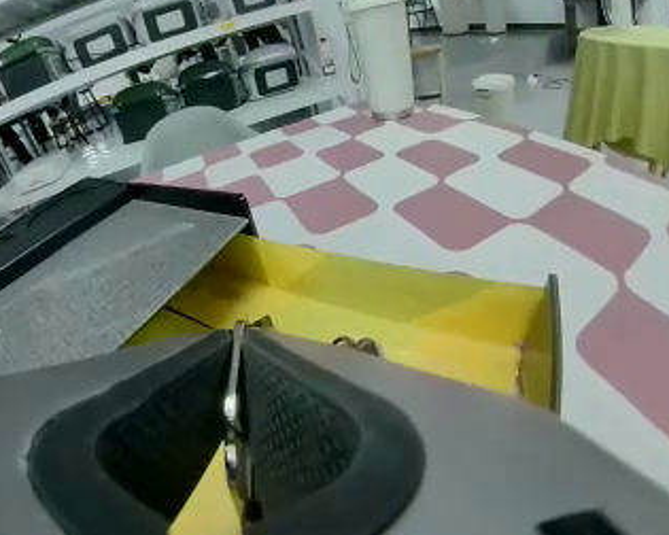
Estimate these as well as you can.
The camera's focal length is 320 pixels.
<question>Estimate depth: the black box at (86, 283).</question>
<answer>Approx. 17.4 cm</answer>
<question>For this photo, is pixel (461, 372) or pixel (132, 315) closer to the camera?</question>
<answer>Pixel (132, 315)</answer>
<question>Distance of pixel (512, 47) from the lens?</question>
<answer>Approx. 351.0 cm</answer>
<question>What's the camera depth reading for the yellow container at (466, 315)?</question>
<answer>Approx. 18.2 cm</answer>
